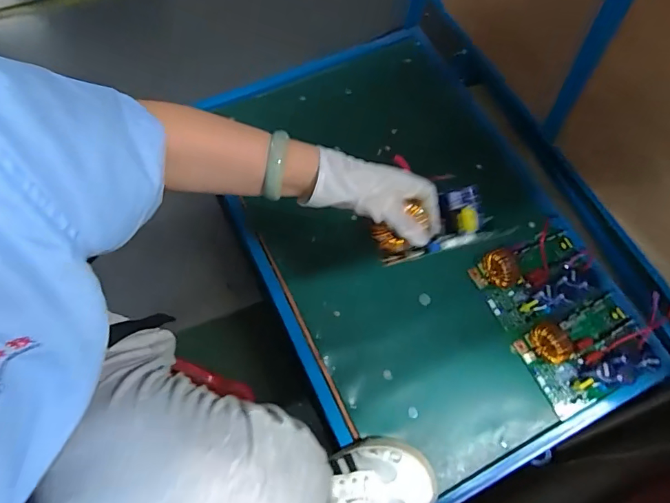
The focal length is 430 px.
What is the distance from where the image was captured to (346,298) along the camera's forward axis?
75.3 cm

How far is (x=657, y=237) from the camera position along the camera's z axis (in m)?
0.604

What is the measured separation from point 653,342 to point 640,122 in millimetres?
390

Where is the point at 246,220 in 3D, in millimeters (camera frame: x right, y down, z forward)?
(-158, -56, 780)

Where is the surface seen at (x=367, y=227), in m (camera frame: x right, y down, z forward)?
(0.061, -0.044, 0.803)

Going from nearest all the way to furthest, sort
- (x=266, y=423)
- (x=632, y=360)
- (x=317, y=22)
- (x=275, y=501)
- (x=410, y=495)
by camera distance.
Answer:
1. (x=275, y=501)
2. (x=266, y=423)
3. (x=410, y=495)
4. (x=632, y=360)
5. (x=317, y=22)

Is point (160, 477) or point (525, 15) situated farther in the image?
point (525, 15)

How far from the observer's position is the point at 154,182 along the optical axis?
358 mm

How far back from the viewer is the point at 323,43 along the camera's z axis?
5.124 feet

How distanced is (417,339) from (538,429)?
0.229 metres

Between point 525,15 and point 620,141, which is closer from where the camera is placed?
point 620,141

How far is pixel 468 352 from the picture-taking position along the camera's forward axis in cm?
71.7

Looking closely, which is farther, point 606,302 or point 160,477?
point 606,302

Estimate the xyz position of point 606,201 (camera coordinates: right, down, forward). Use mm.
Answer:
(425, -78, 671)

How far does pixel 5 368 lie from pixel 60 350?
1.17 inches

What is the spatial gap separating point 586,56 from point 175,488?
694 millimetres

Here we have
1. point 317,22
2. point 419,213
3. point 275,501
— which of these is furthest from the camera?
point 317,22

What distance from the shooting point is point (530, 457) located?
0.658 metres

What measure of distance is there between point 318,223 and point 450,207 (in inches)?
13.34

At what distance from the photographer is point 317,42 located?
1.577 meters

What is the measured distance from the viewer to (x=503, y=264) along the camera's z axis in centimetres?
70.5

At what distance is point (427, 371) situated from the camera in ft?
2.326

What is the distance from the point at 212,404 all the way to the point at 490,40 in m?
0.728
